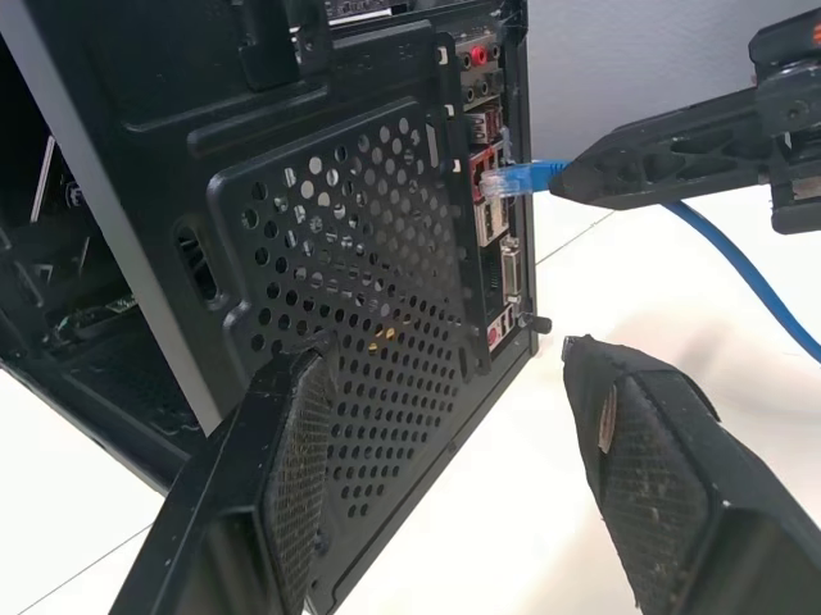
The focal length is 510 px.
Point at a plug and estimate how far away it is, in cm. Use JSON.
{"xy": [513, 180], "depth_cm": 21.0}
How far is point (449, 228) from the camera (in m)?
0.206
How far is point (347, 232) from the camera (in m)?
0.159
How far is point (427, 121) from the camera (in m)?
0.183
